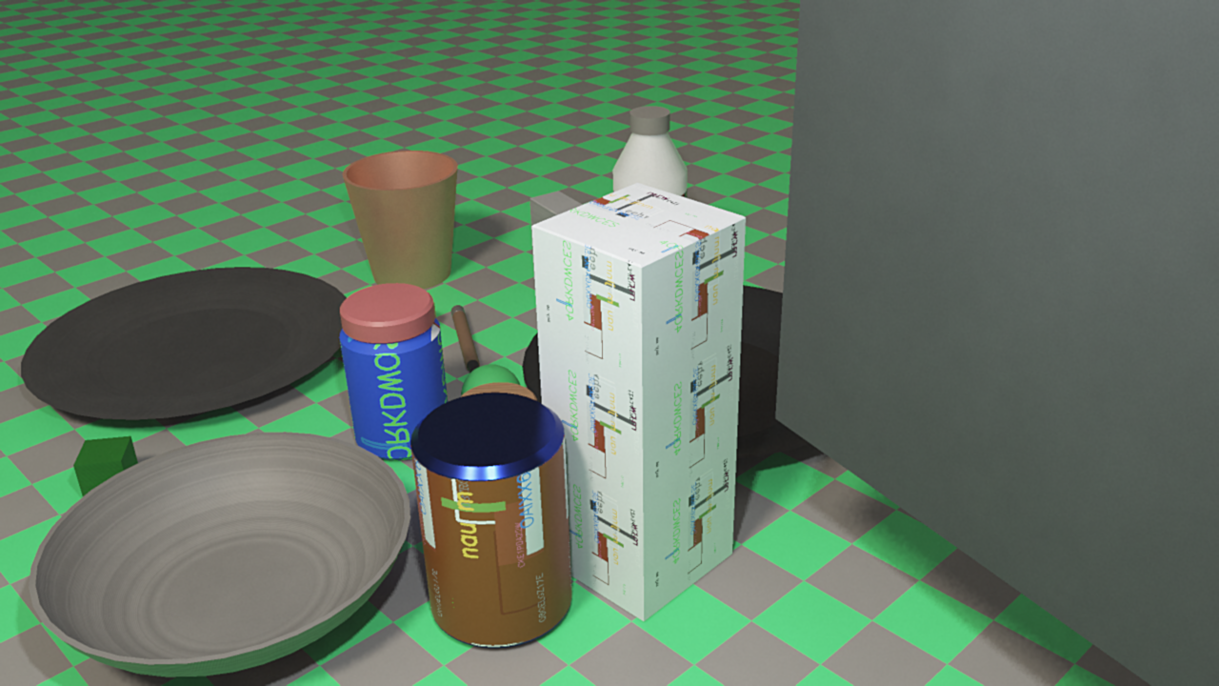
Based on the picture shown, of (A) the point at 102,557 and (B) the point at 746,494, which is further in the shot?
(B) the point at 746,494

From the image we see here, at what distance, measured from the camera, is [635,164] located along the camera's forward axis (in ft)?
2.79

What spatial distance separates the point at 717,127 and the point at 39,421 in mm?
777

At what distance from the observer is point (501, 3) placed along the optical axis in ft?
6.08

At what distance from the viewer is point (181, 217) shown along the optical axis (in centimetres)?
108.1

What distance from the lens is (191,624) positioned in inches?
23.17

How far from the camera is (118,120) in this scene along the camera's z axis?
53.10 inches

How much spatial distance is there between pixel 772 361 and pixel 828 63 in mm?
384

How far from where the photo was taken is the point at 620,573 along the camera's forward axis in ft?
1.93

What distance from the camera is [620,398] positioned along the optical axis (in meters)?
0.54

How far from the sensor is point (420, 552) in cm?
64.2

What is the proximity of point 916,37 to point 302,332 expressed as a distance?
0.57 m

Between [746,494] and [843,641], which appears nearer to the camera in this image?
[843,641]

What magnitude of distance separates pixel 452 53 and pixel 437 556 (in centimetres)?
115.3

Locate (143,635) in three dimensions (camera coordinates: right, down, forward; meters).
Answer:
(-0.236, 0.148, 0.580)

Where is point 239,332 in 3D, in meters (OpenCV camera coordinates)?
(-0.280, -0.008, 0.868)

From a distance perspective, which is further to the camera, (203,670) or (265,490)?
(265,490)
